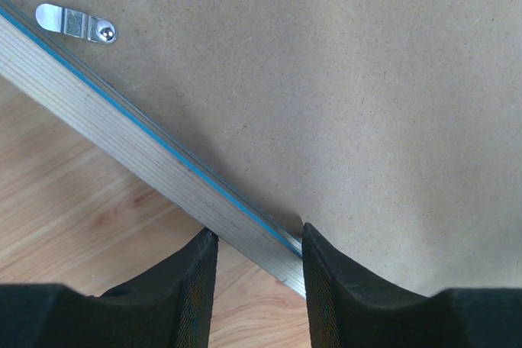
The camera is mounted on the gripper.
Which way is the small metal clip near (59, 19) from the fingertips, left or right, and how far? The left-right offset of the small metal clip near (59, 19) with respect to the end effector is 2.7 inches to the left.
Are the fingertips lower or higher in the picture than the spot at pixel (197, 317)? The fingertips are higher in the picture.
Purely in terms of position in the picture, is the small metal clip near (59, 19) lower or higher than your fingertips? The small metal clip near (59, 19) is higher in the picture.
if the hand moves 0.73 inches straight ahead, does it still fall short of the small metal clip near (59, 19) yes
